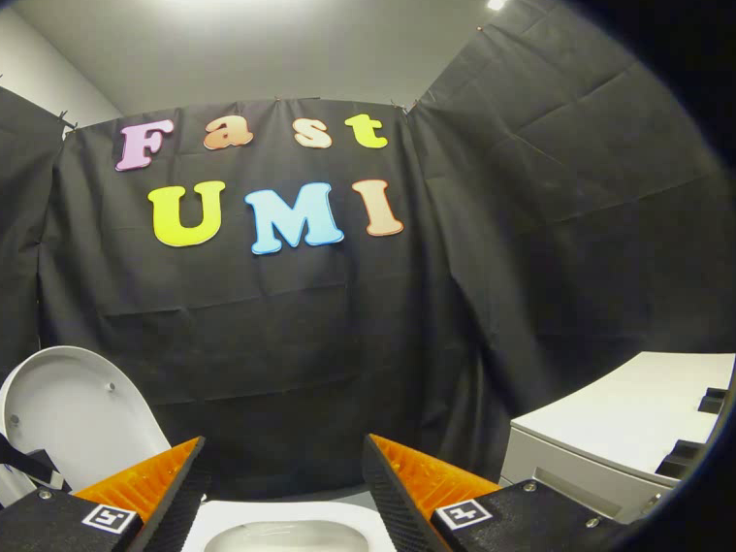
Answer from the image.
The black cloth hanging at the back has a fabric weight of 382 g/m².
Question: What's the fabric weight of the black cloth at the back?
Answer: The black cloth at the back has a fabric weight of 382 g/m².

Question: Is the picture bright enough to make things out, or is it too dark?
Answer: Bright enough, lit from above

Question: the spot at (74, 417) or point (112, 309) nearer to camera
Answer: the spot at (74, 417)

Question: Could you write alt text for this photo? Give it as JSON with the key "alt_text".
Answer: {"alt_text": "Wide-angle view past two orange and black gripper fingers toward black cloth hung with colourful letters, with white objects below."}

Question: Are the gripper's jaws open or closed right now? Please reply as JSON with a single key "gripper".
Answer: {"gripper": "open"}

